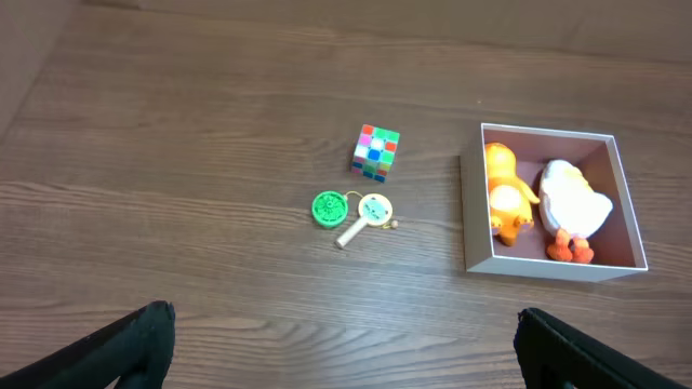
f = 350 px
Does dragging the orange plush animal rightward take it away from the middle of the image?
yes
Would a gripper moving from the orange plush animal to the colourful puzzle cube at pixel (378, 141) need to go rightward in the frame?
no
